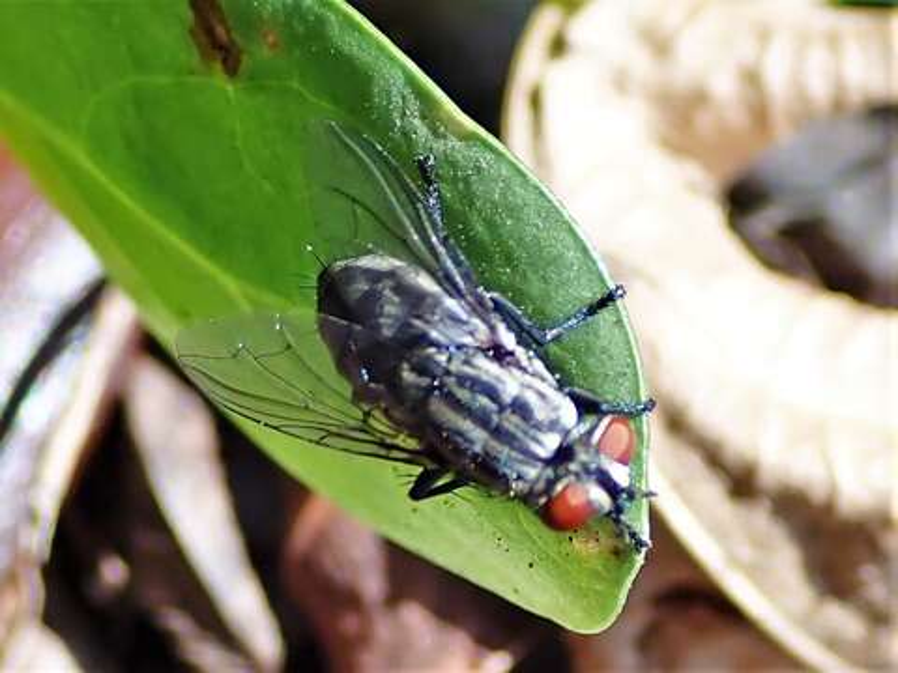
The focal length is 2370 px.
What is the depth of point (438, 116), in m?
0.064
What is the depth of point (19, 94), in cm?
7.9
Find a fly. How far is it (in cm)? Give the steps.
Position in the image: (429, 371)
Edge pixels: (197, 326), (642, 494)
Span in pixels = sqrt((642 - 197)^2 + (494 - 326)^2) = 476 px
Real span ≈ 1.5 cm
Distance from the camera = focal length * real span / span in pixels = 2370 * 1.5 / 476 = 7.5 cm
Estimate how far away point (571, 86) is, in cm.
9.8
